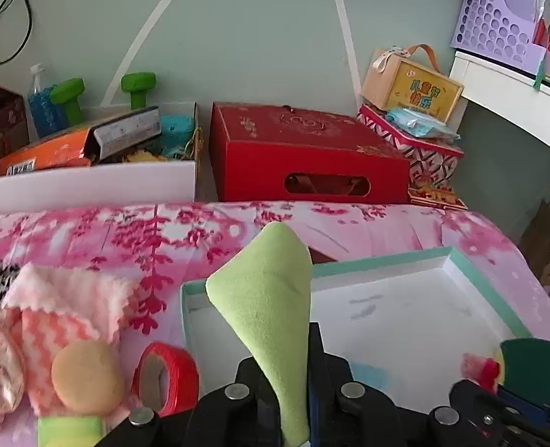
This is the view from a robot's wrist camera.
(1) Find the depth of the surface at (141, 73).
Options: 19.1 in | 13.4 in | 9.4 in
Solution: 19.1 in
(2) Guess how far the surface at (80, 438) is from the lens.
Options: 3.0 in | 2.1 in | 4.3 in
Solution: 4.3 in
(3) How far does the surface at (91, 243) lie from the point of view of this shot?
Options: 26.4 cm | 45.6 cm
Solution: 26.4 cm
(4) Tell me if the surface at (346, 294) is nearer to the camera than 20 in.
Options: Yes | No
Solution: Yes
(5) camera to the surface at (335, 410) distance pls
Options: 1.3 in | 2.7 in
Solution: 2.7 in
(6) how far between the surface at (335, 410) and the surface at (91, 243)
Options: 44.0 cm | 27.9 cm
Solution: 27.9 cm
